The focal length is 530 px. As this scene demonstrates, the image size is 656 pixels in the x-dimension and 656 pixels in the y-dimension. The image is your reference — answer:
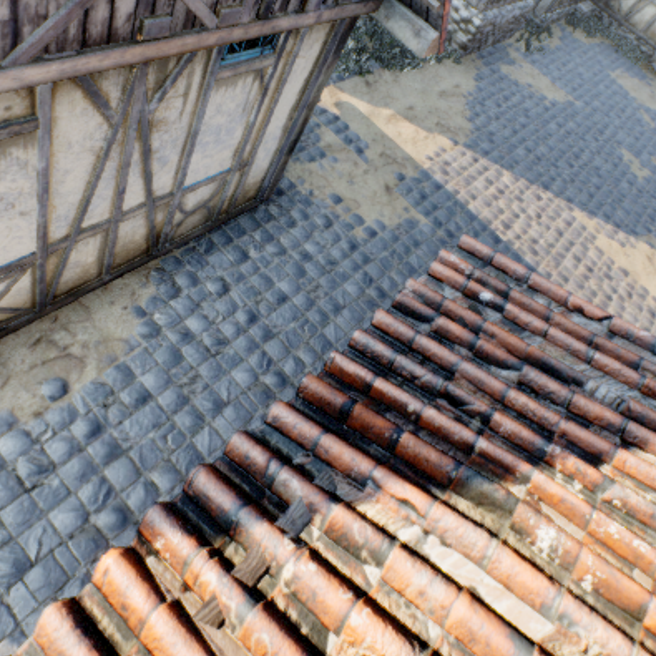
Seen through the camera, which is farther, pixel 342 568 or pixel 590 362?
pixel 590 362

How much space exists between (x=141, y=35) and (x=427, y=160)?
276 inches

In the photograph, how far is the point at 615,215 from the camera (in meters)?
10.8

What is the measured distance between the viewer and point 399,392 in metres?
2.25

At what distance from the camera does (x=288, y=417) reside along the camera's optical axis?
2.09 metres

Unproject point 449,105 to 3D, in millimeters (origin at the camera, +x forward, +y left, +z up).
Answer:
(10427, -2464, 4560)

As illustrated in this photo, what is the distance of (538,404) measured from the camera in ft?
7.62

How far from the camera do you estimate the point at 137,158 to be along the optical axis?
4.17 meters

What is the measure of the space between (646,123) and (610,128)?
2084 millimetres

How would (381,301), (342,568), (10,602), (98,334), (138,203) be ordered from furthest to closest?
(381,301) → (98,334) → (138,203) → (10,602) → (342,568)

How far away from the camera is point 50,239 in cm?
419

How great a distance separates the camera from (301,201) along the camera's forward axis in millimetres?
7279

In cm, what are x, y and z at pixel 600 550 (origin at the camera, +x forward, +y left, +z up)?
(199, -92, -74)

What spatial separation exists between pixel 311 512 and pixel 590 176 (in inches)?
454

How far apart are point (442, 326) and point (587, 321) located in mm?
831

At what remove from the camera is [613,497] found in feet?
6.90

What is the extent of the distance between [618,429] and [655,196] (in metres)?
11.9

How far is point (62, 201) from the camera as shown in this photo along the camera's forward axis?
3906 mm

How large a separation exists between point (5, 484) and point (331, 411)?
3460 mm

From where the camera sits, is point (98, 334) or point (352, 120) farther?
point (352, 120)

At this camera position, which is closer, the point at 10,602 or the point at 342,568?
the point at 342,568

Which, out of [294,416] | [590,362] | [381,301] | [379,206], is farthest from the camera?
[379,206]

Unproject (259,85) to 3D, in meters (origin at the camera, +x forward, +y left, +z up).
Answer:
(4.65, 0.63, 2.26)
